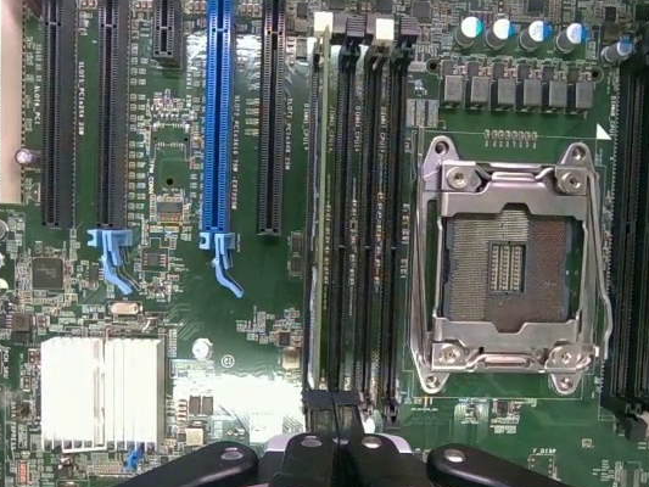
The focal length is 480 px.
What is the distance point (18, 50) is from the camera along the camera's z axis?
0.179 meters

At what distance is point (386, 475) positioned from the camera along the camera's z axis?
91 millimetres

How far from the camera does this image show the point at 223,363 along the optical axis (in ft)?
0.622

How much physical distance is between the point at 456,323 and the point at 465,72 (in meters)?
0.100

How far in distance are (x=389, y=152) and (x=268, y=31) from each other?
0.065 metres

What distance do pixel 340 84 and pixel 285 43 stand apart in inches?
1.07

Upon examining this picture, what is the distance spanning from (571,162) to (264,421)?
0.162m

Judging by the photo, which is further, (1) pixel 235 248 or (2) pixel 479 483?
(1) pixel 235 248

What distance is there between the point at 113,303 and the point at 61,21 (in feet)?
0.356

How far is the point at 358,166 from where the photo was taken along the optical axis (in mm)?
191

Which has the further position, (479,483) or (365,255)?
(365,255)

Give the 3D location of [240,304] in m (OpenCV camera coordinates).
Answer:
(-0.034, 0.025, 0.190)

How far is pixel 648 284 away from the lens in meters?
0.197

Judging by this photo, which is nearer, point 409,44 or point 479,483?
point 479,483

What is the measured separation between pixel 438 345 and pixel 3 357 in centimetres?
17.3

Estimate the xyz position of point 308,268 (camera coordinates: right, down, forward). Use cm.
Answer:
(-0.6, 1.0, 19.0)

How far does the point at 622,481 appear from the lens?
20.1 cm

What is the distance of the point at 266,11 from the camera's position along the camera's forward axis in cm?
18.1

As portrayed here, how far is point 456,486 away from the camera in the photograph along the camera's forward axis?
0.094 meters

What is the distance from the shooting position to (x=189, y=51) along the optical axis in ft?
0.614

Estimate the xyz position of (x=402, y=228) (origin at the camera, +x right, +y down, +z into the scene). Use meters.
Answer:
(0.031, -0.006, 0.192)
